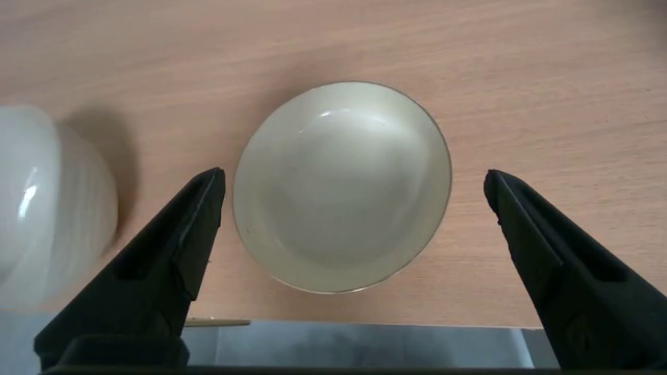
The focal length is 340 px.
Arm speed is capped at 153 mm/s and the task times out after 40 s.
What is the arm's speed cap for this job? 153 mm/s
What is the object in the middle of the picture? a round, off-white plate
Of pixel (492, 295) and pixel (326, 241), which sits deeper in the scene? pixel (326, 241)
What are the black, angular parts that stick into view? the gripper's fingers
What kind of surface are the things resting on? a light brown wooden surface
